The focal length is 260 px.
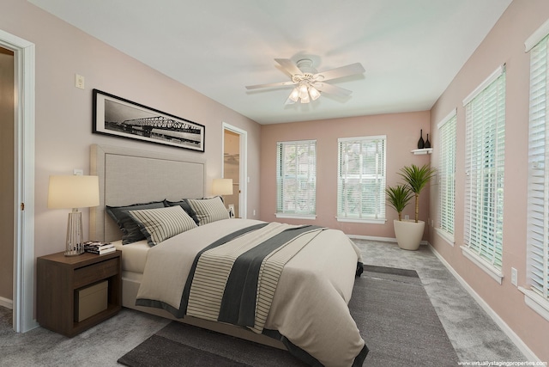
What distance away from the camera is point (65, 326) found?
1970 millimetres

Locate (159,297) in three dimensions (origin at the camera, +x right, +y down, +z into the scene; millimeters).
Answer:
(-931, 928, 2084)

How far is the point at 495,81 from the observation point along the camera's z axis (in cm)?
234

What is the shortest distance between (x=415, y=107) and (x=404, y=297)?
3.63 m

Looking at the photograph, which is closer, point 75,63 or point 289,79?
point 75,63

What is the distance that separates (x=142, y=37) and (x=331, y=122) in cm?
405

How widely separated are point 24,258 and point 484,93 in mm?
4408

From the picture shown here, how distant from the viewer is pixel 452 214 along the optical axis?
3529mm

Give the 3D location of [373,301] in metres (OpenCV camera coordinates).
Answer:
(0.99, 1.18, 2.57)

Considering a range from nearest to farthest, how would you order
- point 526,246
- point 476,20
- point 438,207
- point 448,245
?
point 526,246
point 476,20
point 448,245
point 438,207

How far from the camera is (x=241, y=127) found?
5.35 metres

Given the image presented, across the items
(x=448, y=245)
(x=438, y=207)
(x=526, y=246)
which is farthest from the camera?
(x=438, y=207)

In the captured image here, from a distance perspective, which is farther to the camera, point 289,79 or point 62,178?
point 289,79

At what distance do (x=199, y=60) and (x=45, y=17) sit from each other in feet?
4.51

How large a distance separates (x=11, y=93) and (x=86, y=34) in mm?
868

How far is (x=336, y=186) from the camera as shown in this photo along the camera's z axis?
5.64 meters

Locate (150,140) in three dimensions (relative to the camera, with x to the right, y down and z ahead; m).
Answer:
(-1.56, -0.54, 3.23)

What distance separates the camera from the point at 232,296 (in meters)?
1.85

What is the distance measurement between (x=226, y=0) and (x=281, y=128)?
4.08 metres

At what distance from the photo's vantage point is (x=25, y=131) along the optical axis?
2041mm

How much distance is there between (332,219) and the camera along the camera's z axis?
5.68m

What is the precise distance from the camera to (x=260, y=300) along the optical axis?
1.77 meters

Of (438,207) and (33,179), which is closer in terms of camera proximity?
(33,179)
